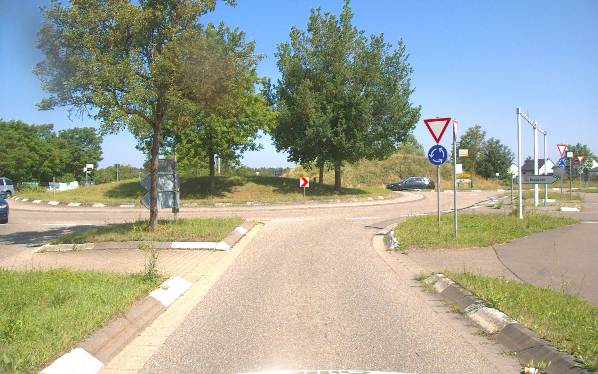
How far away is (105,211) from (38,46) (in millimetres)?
12497

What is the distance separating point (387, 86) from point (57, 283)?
2591 centimetres

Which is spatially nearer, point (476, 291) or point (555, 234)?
point (476, 291)

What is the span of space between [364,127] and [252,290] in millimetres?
21624

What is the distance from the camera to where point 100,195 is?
28545 millimetres

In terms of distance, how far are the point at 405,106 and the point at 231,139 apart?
13055 mm

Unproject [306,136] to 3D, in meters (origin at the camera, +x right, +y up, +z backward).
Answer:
(0.12, 2.72, -30.14)

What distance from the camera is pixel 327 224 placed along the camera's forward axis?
17.1 metres

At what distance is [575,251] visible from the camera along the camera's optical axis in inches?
449

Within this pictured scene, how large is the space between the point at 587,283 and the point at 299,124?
73.7 ft

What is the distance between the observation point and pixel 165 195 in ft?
49.9

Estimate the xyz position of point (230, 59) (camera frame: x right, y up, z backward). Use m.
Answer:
(-1.70, 2.75, -11.69)

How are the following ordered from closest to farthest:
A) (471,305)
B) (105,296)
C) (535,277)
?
(105,296) → (471,305) → (535,277)

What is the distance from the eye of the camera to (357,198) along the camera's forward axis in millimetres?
28404

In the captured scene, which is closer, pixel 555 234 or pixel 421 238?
pixel 421 238

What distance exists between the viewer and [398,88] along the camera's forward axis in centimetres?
2892

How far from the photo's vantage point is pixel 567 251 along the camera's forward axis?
1146cm

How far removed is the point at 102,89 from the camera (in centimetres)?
978

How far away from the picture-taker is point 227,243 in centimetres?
1160

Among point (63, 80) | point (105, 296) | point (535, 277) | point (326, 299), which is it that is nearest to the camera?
point (105, 296)

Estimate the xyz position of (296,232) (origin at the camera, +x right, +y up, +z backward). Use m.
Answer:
(-0.22, -1.35, -14.63)

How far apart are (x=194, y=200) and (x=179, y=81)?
1403cm

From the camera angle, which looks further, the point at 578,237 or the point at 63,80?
the point at 578,237
